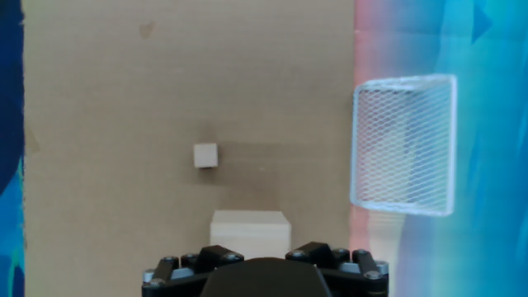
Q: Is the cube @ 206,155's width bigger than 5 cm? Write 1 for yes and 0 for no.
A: 0
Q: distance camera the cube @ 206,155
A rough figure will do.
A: 32 cm
